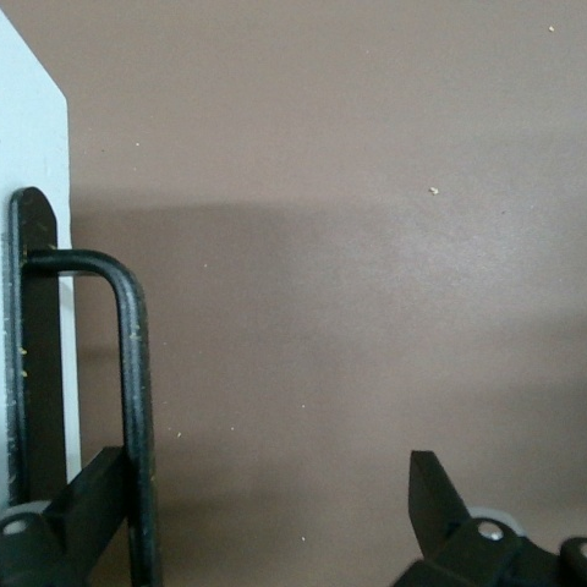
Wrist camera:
you're the gripper. is the handle near (135, 367) less than 5 inches from your fingertips? Reply YES or NO. Answer: YES
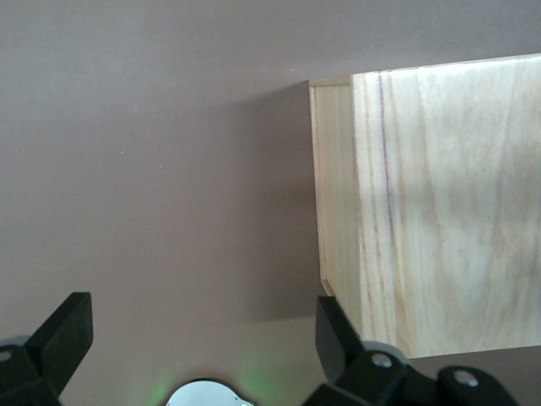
you're the gripper. is the wooden box near (442, 210) less than 27 inches from your fingertips? Reply YES or NO. Answer: YES
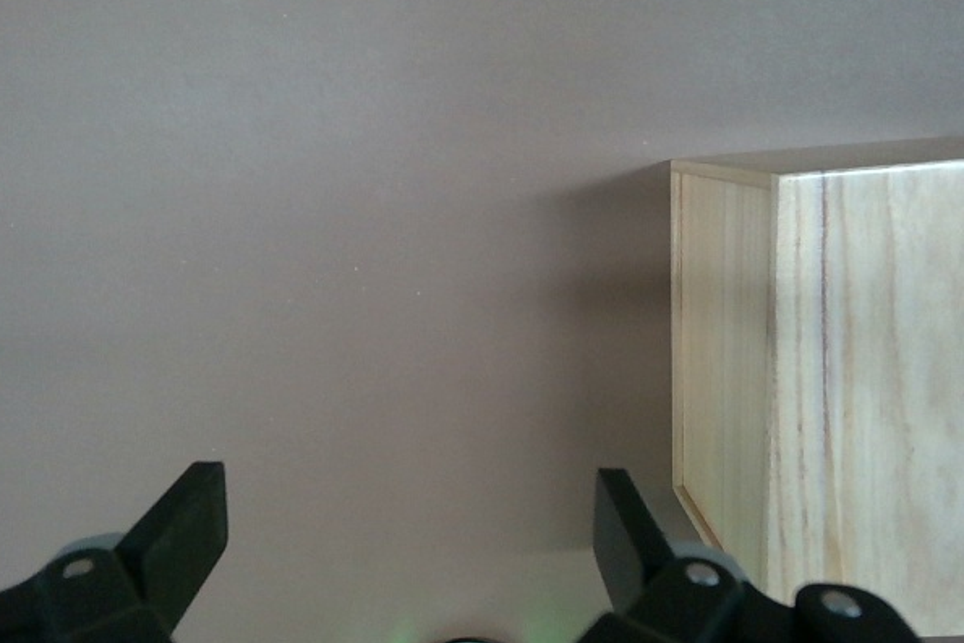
you're the gripper. is the box near (810, 374) less than 8.4 inches from your fingertips? Reply YES or NO. Answer: NO
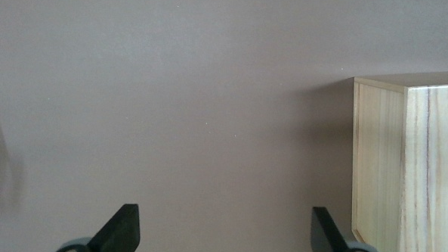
you're the gripper. is the box near (419, 178) less than 35 inches from your fingertips? Reply YES or NO. Answer: YES
